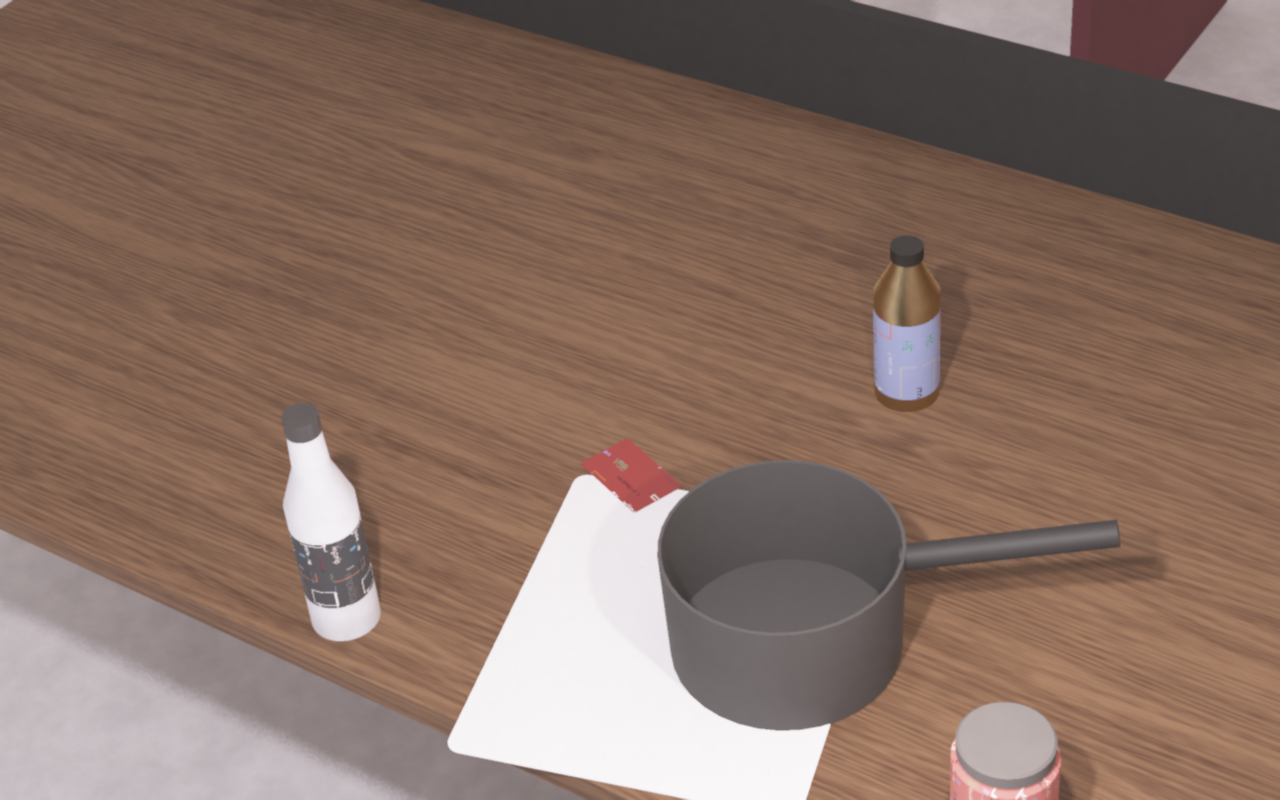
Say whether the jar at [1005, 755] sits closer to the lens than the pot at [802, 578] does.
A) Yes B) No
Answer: A
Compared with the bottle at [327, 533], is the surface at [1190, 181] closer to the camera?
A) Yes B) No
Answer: B
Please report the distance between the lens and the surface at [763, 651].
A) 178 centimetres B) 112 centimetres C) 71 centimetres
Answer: A
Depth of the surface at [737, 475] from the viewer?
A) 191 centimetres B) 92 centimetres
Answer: A
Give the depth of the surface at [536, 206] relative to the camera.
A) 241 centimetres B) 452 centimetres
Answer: A
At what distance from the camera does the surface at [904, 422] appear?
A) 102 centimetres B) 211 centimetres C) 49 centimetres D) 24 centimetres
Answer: B
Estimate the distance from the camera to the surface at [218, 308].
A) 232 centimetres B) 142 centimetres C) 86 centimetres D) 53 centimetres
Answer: A
